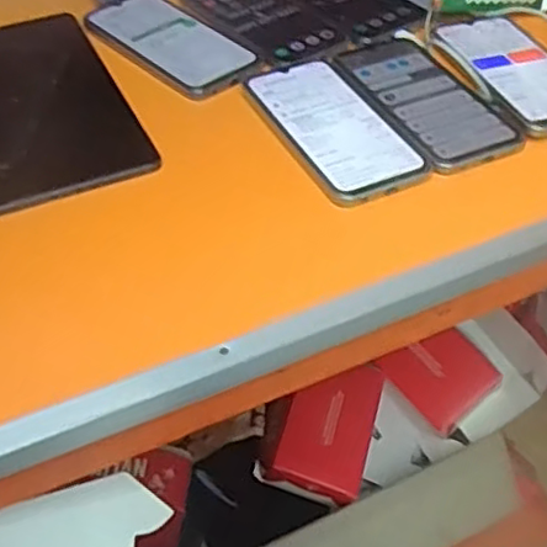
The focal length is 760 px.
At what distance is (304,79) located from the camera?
0.632 metres

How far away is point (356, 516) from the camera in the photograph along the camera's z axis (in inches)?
35.47

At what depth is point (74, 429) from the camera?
403 millimetres

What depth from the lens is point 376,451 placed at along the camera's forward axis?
3.365ft

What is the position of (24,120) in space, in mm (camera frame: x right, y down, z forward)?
(-188, -116, 581)

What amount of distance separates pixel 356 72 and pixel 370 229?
16.6cm

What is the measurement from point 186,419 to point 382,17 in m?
0.443

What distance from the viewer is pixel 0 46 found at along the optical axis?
66.5 centimetres

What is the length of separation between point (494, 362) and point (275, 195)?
0.598m

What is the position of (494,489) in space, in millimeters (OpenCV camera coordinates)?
(297, 290, 1014)

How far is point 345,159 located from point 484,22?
25.5cm

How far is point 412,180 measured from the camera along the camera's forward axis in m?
0.545

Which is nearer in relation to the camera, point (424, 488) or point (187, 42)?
point (187, 42)

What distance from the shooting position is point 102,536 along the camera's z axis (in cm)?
48.2

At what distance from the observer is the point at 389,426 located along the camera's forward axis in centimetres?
106.0

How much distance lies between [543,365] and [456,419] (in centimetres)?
13.8

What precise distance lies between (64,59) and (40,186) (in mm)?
159

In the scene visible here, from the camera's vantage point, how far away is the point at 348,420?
0.972 metres

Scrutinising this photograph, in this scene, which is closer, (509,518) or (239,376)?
(239,376)

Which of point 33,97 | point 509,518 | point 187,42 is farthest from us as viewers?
point 509,518

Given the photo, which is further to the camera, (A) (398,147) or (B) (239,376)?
(A) (398,147)

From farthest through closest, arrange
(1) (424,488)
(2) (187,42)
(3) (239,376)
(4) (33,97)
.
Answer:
(1) (424,488) > (2) (187,42) > (4) (33,97) > (3) (239,376)

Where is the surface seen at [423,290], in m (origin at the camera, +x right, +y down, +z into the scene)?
(0.093, 0.010, 0.471)
